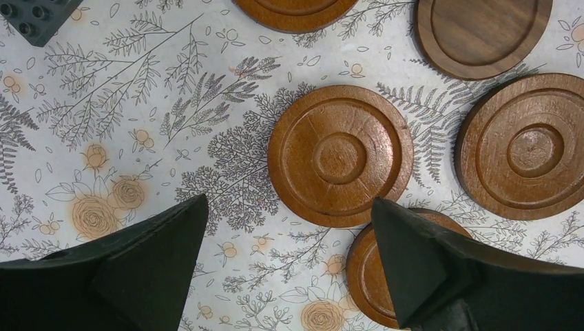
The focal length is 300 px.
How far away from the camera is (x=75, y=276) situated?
0.058 metres

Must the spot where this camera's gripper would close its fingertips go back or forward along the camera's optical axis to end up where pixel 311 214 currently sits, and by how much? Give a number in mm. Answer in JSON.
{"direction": "forward", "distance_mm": 85}

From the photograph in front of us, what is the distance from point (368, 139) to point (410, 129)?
0.115 ft

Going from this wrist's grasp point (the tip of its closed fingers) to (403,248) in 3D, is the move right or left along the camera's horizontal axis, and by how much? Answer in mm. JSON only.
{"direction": "right", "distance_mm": 44}

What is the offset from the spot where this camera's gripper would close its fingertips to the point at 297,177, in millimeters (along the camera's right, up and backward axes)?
(6, 12, -81)

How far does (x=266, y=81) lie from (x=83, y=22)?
0.469 feet

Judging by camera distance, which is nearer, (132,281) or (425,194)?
(132,281)

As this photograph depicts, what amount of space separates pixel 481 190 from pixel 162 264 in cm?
22.7

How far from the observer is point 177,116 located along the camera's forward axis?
0.759 feet

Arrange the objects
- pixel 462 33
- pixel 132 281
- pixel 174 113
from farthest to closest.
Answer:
pixel 174 113 > pixel 462 33 > pixel 132 281

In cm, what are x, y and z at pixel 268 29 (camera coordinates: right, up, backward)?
(-1.8, 10.1, -21.3)

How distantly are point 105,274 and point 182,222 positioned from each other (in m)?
0.049

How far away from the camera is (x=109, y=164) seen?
0.798 feet

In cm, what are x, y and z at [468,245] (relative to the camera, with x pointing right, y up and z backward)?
(5.2, -2.3, -8.6)

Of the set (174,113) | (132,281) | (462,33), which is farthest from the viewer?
(174,113)

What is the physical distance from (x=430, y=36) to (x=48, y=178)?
0.322m

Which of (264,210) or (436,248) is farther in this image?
(264,210)

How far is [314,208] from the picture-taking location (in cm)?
23.5

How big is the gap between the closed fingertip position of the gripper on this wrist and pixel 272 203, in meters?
0.098

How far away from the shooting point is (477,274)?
0.069 metres

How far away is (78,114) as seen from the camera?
0.769ft

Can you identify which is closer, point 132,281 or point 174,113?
point 132,281

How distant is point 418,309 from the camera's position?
0.099m

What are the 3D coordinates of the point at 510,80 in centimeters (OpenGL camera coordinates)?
(15.9, 6.4, -21.4)

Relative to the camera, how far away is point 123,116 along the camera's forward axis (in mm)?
233

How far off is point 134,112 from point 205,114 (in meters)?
0.057

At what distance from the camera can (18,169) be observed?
9.76 inches
